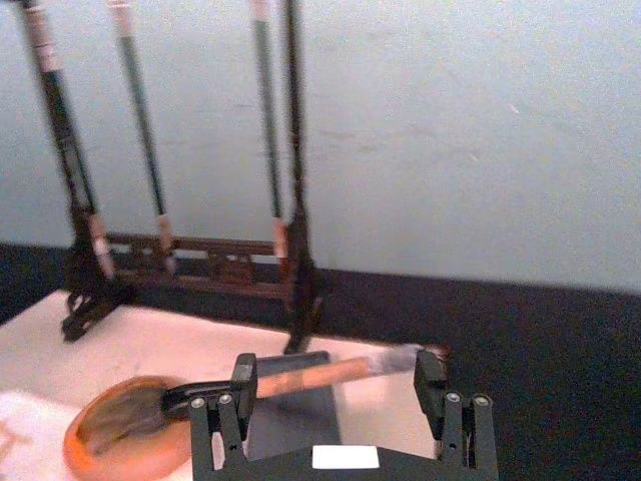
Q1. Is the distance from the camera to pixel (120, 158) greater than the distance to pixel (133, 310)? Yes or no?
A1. Yes.

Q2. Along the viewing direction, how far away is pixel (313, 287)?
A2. The depth is 41.3 centimetres.

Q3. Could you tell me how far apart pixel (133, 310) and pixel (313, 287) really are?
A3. Best guess: 23.7 centimetres.

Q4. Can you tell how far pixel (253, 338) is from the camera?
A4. It's 41.6 centimetres away.

